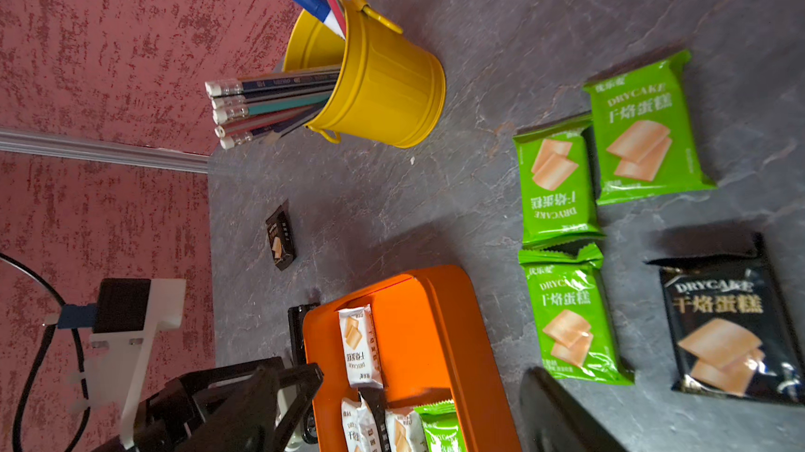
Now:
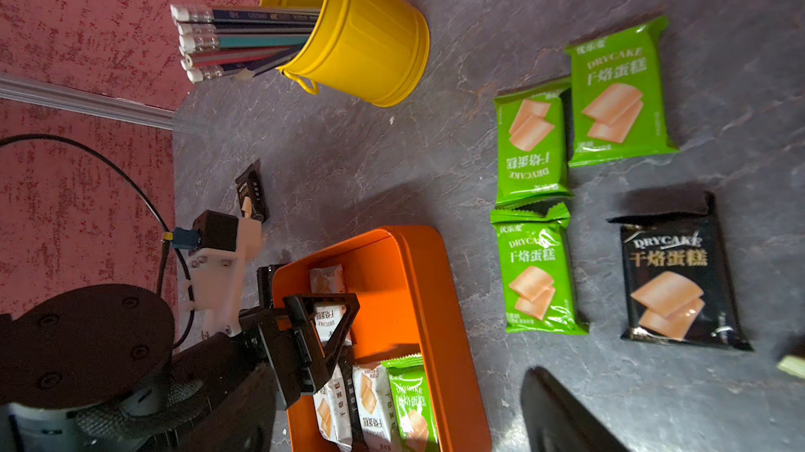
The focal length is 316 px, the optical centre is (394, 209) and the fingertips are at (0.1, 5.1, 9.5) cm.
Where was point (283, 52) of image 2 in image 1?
[306, 111]
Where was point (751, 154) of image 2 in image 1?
[800, 188]
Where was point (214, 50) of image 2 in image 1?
[244, 118]
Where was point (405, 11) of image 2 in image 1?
[419, 59]
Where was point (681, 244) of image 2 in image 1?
[729, 289]
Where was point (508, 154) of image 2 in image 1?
[532, 193]
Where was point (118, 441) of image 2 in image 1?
out of view
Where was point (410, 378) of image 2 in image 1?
[444, 426]
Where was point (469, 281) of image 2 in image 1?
[501, 323]
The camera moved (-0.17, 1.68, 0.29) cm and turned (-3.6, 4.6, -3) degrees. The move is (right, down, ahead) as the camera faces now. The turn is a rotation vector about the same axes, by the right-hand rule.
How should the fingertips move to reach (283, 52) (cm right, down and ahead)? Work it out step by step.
Same point in image 1: (306, 111)
Lens distortion: small, but non-square pixels can throw off triangulation
Depth by eye ≈ 22.4 cm
Right of the camera ≈ -7.9 cm
Down from the camera ≈ -10.4 cm
From the fingertips = (right, down, depth) - fingertips = (-7.9, -10.4, 22.4) - (0.1, 5.1, 9.5) = (-8.0, -15.5, 12.9) cm
Between the fingers? no
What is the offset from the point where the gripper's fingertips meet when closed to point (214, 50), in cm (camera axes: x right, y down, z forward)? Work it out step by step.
Same point in image 1: (244, 118)
Lens distortion: small, but non-square pixels can throw off triangulation
Depth by eye ≈ 19.5 cm
Right of the camera ≈ -11.1 cm
Down from the camera ≈ -9.1 cm
From the fingertips = (right, down, depth) - fingertips = (-11.1, -9.1, 19.5) - (0.1, 5.1, 9.5) = (-11.2, -14.2, 10.0) cm
Between the fingers? no
